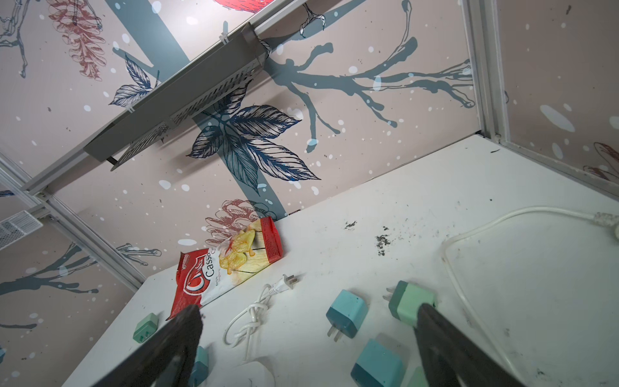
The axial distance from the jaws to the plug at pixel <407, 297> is 12.4 cm.
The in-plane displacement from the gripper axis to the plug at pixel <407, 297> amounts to 12.6 cm to the right and 14.8 cm down.
